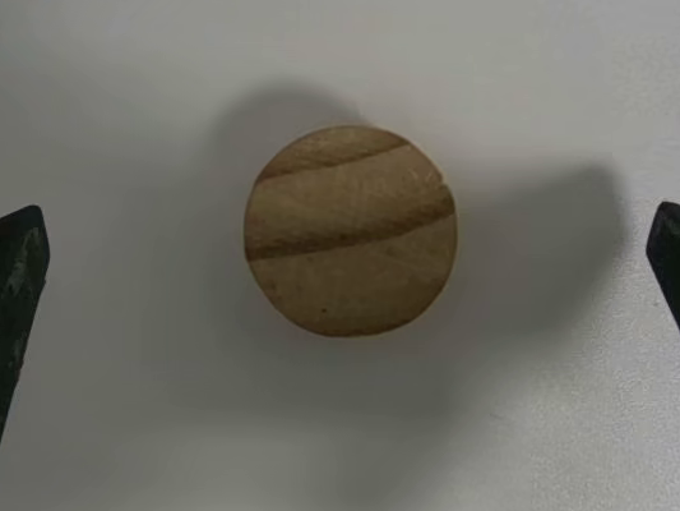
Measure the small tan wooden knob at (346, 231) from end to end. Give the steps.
Real size ≈ 3.2 cm
Opposite edges: (244, 231), (456, 231)
Apparent size = 456 - 244 = 212 px
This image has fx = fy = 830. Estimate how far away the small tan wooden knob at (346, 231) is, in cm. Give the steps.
Depth = focal length · real size / apparent size = 830 · 3.2 / 212 = 12.5 cm
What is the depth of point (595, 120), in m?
0.139
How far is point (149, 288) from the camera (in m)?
0.150
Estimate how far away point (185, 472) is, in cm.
15.2
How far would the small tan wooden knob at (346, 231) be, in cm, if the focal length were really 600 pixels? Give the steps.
Depth = focal length · real size / apparent size = 600 · 3.2 / 212 = 9.1 cm
